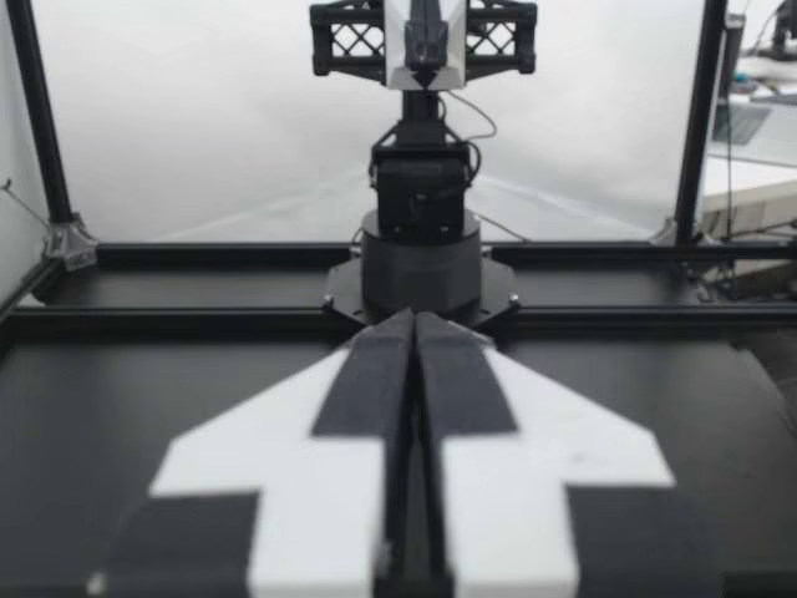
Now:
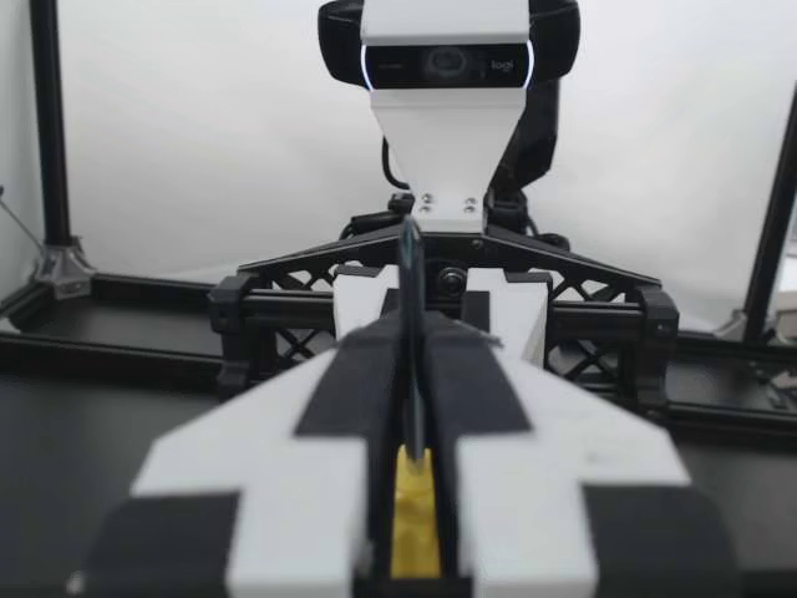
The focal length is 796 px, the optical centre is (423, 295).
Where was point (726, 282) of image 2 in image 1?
[658, 192]
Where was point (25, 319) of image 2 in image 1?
[45, 292]
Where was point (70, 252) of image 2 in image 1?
[73, 227]
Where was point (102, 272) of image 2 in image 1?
[104, 242]
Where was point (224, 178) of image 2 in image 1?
[202, 146]
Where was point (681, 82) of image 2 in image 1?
[602, 19]
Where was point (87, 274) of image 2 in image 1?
[91, 245]
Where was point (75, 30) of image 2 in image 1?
[49, 26]
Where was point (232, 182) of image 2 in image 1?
[209, 148]
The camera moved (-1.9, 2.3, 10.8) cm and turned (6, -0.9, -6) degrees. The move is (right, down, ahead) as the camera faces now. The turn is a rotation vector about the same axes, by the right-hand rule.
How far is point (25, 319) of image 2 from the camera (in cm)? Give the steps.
In image 1: (45, 292)
Lens distortion: small
Corrected for the turn = (45, 292) rotated by (-6, 0.9, 6) degrees = (57, 336)
Disparity in x = 57 - 25 = 32 px
Pixels from centre = 57 - 423 = -366 px
Depth = (focal length * move right - pixels from centre * move ahead) / disparity = (796 * (-1.9) - (-366) * 10.8) / 32 = (-1512.4 - (-3952.8)) / 32 = 2440.4 / 32 = 76.3 cm
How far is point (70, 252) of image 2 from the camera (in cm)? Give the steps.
In image 1: (73, 227)
Lens distortion: small
Corrected for the turn = (73, 227) rotated by (-6, 0.9, 6) degrees = (94, 275)
Disparity in x = 94 - 70 = 24 px
Pixels from centre = 94 - 423 = -329 px
Depth = (focal length * move right - pixels from centre * move ahead) / disparity = (796 * (-1.9) - (-329) * 10.8) / 24 = (-1512.4 - (-3553.2)) / 24 = 2040.8 / 24 = 85.0 cm
